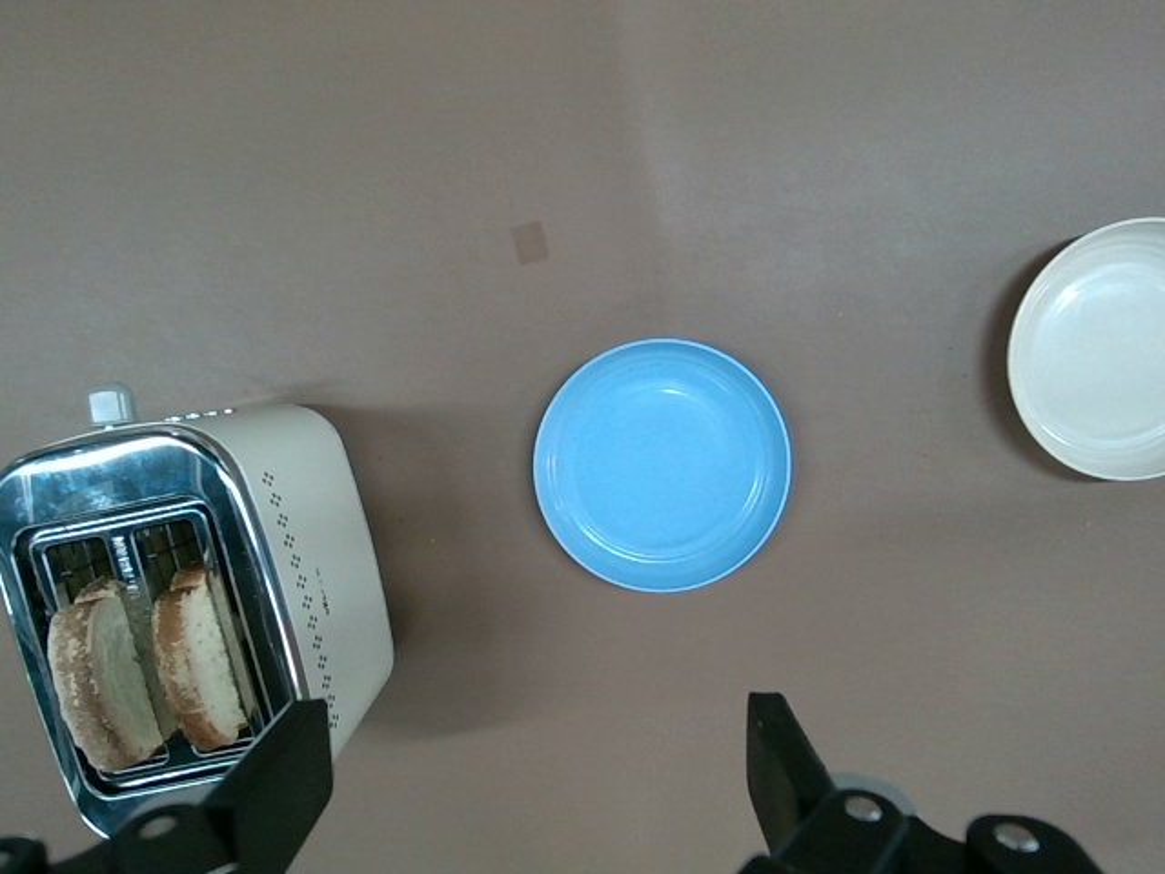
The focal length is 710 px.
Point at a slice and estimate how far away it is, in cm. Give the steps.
Position in the image: (99, 681)
Endpoints: (78, 598), (123, 767)
Apparent size = √((123 - 78)² + (767 - 598)²) = 175 px
Actual size ≈ 9.4 cm
Distance from the camera = focal length · actual size / apparent size = 710 · 9.4 / 175 = 38.1 cm
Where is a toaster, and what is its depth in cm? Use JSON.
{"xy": [244, 492], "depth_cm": 39.7}
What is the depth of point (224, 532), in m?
0.394
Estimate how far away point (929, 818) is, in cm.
60.7
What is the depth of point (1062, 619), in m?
0.583
